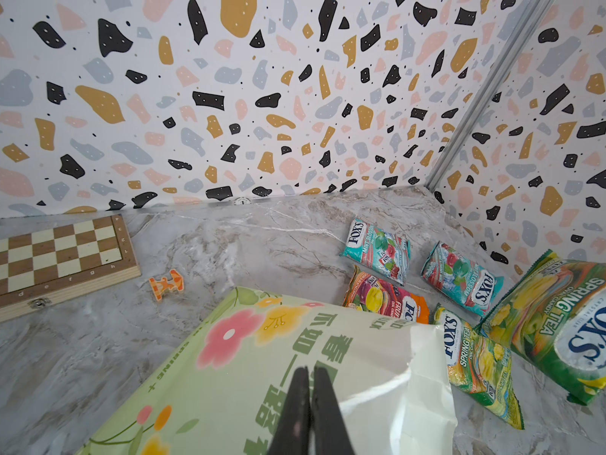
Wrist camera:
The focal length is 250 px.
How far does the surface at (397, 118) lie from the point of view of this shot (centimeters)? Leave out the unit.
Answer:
64.2
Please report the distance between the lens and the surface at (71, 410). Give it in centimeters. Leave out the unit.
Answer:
30.8
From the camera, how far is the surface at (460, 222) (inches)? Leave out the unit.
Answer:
30.6
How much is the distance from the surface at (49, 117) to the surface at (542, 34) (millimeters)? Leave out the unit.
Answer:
960
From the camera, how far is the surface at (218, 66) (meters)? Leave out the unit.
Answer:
0.447
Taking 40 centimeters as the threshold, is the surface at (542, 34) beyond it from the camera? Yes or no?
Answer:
yes
